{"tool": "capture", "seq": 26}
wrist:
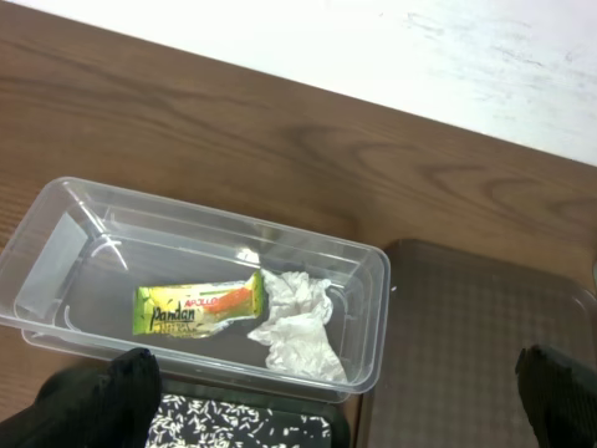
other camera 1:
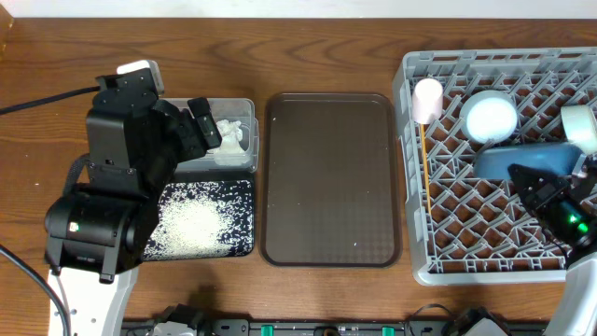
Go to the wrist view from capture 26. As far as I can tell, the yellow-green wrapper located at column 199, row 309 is 428 millimeters from the camera.
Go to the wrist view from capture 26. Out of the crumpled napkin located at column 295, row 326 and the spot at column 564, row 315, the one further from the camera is the spot at column 564, row 315.
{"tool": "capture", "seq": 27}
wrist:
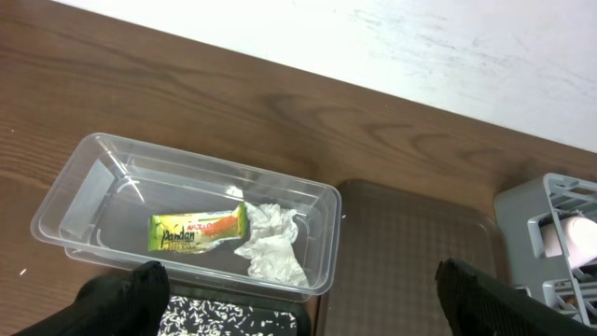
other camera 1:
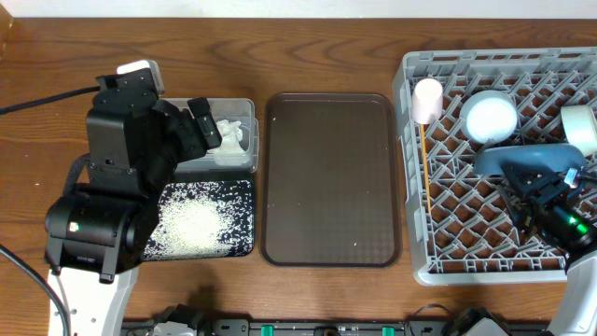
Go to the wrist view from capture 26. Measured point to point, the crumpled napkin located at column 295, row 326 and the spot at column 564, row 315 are 353 millimeters apart.
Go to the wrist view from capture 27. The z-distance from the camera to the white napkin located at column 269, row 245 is 400 millimeters.
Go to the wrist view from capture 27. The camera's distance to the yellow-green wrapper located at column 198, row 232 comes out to 417 millimeters.
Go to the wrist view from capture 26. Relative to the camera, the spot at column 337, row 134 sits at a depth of 580 millimeters.
